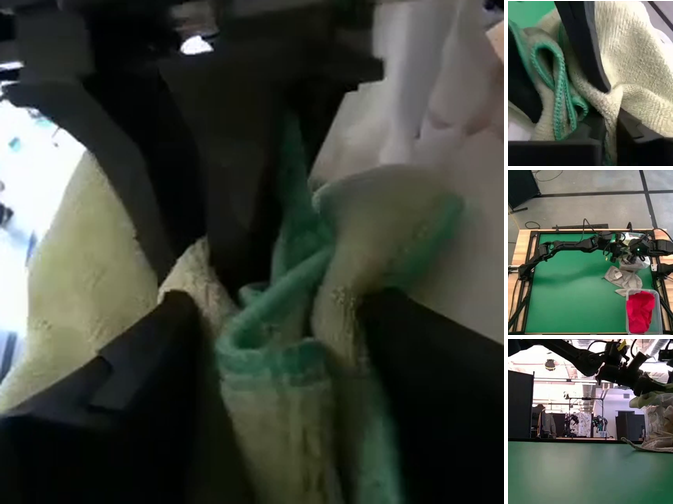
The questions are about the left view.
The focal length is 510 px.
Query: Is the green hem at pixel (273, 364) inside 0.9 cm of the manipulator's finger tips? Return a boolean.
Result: false
